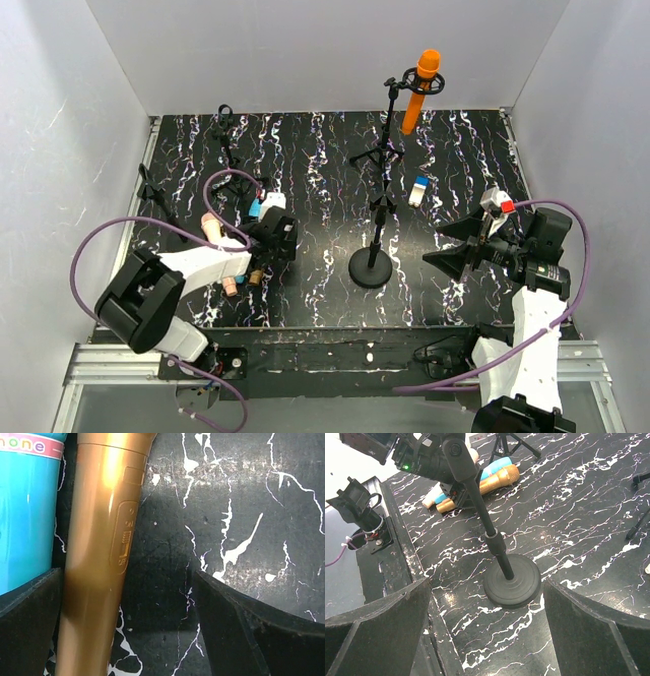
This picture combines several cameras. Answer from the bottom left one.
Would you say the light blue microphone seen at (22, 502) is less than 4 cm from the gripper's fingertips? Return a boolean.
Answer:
false
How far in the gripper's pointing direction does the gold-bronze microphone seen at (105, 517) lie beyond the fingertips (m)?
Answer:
0.006 m
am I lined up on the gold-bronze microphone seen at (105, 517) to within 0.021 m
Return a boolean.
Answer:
false
